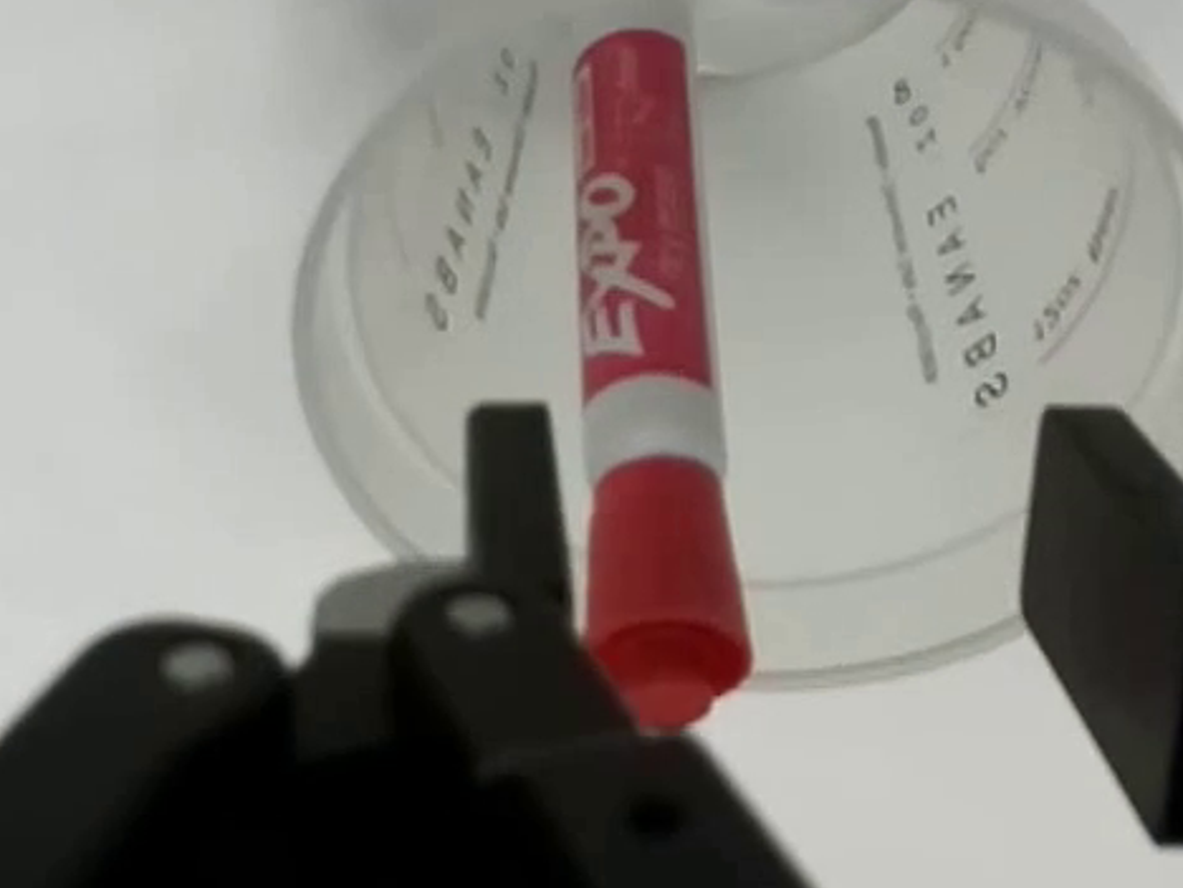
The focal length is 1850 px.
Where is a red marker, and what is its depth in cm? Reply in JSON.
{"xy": [668, 631], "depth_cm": 18.3}
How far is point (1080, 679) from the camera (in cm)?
15.7
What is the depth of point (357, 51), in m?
0.29
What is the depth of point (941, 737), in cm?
39.1
